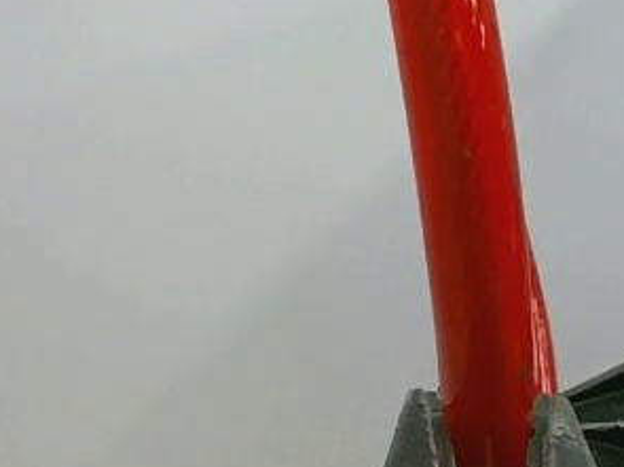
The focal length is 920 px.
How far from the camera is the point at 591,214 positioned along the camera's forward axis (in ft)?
2.829

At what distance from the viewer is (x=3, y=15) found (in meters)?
0.636

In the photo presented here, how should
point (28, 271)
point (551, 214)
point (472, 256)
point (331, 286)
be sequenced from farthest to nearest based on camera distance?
1. point (551, 214)
2. point (331, 286)
3. point (28, 271)
4. point (472, 256)

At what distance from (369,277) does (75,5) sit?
0.288 metres

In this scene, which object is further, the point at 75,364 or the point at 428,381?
the point at 428,381

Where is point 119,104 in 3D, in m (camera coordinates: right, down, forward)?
(-0.126, -0.086, 0.668)

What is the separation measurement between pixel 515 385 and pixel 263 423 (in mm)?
608

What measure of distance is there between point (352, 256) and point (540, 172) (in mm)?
214

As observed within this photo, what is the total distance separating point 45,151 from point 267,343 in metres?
0.203

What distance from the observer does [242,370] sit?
0.697 metres

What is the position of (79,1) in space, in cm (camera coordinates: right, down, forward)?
(-14.8, -15.2, 65.8)

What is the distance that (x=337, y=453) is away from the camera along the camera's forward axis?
0.728m

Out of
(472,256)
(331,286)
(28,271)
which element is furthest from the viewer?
(331,286)

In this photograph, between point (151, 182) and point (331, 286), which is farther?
point (331, 286)

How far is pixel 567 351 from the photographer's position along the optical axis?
2.765ft

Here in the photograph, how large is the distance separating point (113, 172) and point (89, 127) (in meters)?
0.032

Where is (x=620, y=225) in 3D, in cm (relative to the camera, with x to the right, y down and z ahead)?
(30.9, -0.9, 88.1)

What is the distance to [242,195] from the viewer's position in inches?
27.73

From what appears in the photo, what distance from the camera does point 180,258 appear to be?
2.237 ft

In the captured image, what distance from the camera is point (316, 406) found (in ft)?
2.372

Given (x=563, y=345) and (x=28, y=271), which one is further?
(x=563, y=345)

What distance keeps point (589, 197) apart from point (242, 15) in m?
0.372

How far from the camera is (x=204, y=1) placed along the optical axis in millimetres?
698
